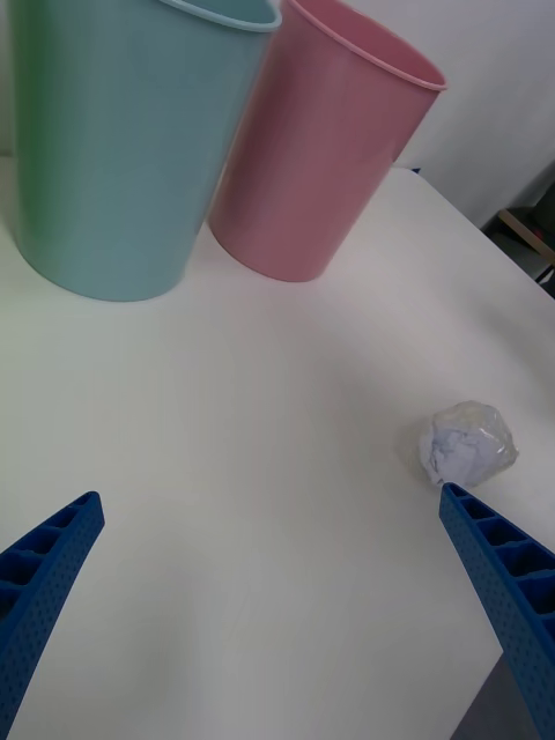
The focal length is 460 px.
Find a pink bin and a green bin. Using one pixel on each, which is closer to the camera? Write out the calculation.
Pink bin: at (330, 104), depth ≈ 33.7 cm
Green bin: at (121, 140), depth ≈ 25.2 cm
Depths: 25.2 < 33.7
Closer: green bin
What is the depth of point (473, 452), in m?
0.36
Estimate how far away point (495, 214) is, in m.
1.35
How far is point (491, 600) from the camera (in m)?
0.12
